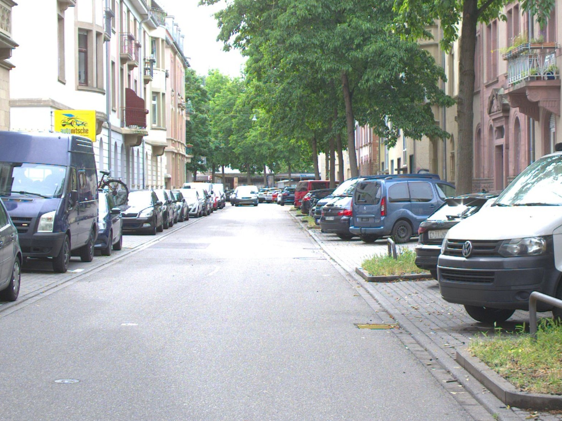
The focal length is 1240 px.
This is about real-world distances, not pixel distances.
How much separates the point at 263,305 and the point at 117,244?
38.6 feet

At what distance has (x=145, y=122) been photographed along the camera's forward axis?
60918mm

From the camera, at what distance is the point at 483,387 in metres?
9.61

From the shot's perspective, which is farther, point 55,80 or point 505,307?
point 55,80

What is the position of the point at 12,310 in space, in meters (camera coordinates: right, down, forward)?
(-3.30, 1.22, 15.25)

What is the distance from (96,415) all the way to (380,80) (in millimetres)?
37909

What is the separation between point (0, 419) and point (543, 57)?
31.4 meters

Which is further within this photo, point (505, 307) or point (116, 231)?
point (116, 231)

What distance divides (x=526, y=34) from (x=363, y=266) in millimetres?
17274

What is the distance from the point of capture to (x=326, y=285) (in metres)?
19.7

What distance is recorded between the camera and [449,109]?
56.9 meters

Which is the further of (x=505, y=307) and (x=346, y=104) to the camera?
(x=346, y=104)

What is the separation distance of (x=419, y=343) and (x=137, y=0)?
5051cm

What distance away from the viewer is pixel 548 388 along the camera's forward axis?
8687 mm

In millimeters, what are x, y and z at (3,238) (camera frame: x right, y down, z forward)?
(-3256, 323, 14507)

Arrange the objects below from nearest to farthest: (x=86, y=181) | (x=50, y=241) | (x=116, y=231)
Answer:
(x=50, y=241)
(x=86, y=181)
(x=116, y=231)

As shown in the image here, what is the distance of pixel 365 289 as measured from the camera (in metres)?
19.2

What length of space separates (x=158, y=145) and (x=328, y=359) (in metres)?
60.7

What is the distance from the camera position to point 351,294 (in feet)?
59.9

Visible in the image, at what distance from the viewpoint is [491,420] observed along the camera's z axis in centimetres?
838

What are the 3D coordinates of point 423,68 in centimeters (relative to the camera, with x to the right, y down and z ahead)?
(567, -560, 4914)

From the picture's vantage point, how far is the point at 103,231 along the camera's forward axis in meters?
25.8

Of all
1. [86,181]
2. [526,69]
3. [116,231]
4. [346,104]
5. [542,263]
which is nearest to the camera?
[542,263]
